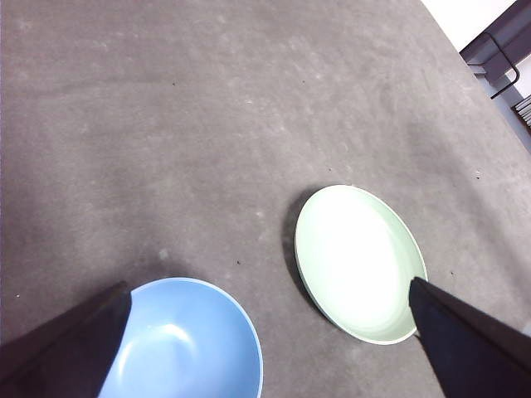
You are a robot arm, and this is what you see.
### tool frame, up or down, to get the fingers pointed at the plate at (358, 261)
It's down in the gripper's frame.

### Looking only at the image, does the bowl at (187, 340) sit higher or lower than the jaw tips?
The bowl at (187, 340) is lower in the image.

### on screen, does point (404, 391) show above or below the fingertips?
In the photo, point (404, 391) is below the fingertips.

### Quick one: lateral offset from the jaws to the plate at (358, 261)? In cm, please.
Should be 11.1 cm right.

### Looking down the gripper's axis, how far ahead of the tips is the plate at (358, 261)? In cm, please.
Something like 32.1 cm.

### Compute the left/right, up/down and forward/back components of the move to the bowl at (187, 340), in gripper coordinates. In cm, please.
The gripper should go 7.8 cm left, 16.9 cm down and 17.1 cm forward.

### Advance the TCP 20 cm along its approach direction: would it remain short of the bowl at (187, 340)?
No

